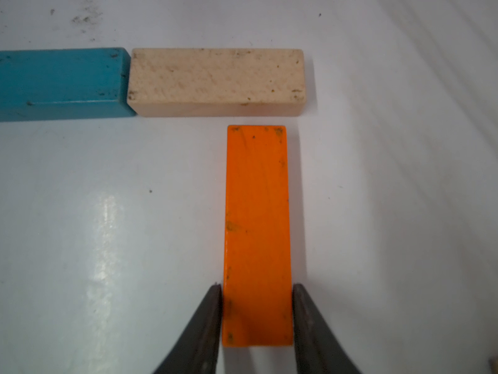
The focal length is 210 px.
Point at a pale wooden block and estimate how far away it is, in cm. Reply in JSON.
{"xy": [215, 78], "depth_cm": 10.5}
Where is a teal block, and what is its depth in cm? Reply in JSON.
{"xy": [41, 80], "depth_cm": 10.1}
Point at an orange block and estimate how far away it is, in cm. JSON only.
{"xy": [256, 210], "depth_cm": 9.3}
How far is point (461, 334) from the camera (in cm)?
9.9
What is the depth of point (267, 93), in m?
0.105
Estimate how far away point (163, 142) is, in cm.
11.1
